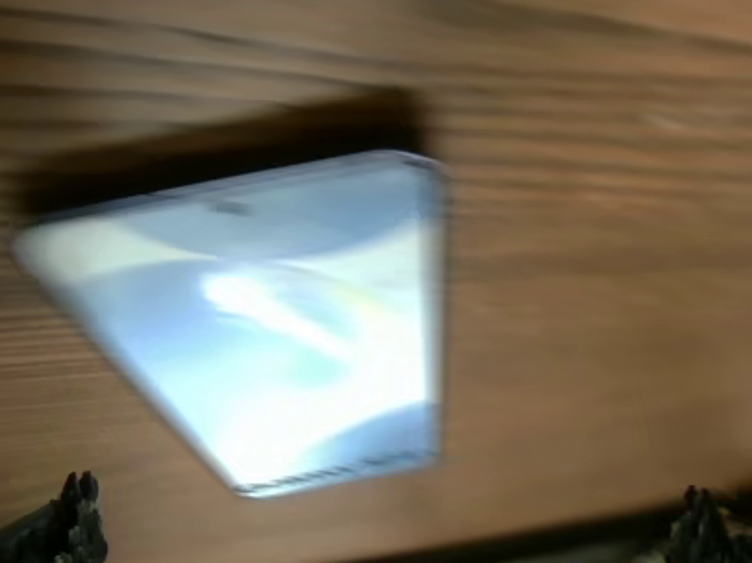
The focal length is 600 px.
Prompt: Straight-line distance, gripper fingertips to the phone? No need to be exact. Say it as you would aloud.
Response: fifty-seven millimetres

